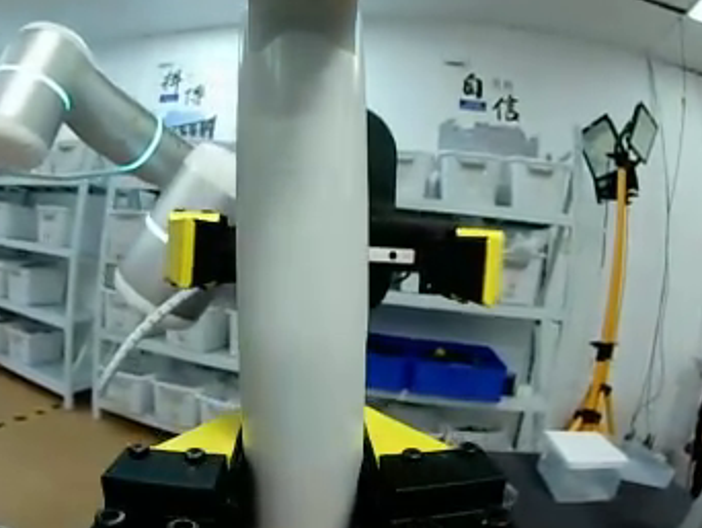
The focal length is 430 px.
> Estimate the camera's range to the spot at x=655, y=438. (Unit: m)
2.07 meters
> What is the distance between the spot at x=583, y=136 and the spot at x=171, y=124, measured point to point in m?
2.52 meters
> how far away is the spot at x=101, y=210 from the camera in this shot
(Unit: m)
2.32 meters
